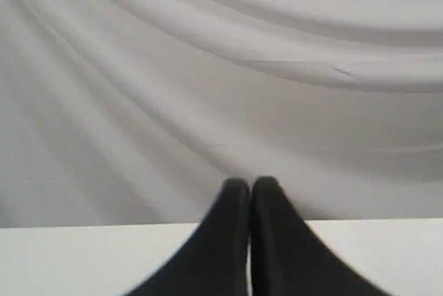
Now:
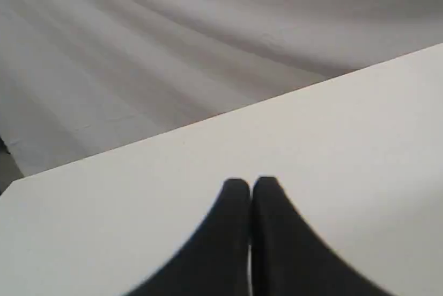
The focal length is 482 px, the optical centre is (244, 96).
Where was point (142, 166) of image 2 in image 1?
[63, 261]
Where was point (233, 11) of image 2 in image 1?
[197, 114]
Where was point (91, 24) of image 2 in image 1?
[56, 86]
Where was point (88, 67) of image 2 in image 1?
[37, 126]
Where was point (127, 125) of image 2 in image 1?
[55, 194]
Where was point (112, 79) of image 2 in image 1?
[57, 144]
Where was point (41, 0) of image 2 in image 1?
[15, 49]
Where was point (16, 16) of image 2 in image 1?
out of view
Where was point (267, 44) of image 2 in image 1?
[219, 154]
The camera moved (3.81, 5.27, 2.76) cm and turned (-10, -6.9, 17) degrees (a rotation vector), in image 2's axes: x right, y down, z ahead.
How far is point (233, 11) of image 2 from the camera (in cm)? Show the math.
In image 1: (197, 114)
Lens distortion: small
Corrected for the turn = (197, 114) rotated by (10, 6.9, -17) degrees = (249, 35)
Parallax in y = 35 - 11 = 24 px
Pixels from centre = 35 - 96 = -61 px
Depth = (focal length · move down - pixels from centre · move ahead) / parallax = (482 · 5.27 - (-61) · 2.76) / 24 = (2540.14 - (-168.36)) / 24 = 2708.5 / 24 = 112.9 cm
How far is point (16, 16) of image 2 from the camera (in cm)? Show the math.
In image 1: out of view, so can't triangulate
Depth by eye ≈ 106.1 cm
